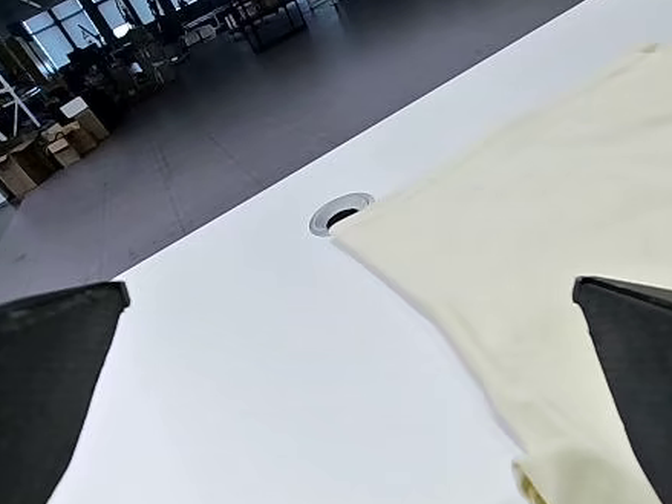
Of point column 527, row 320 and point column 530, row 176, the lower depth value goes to point column 527, row 320.
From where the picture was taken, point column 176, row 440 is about 28.0 cm away.
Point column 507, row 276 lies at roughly 26.8 cm from the camera.
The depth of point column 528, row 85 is 46.0 cm.
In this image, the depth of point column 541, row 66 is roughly 48.1 cm.
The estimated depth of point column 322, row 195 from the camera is 46.0 cm.
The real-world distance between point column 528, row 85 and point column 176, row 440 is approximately 43.9 cm.
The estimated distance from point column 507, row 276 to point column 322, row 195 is 23.5 cm.
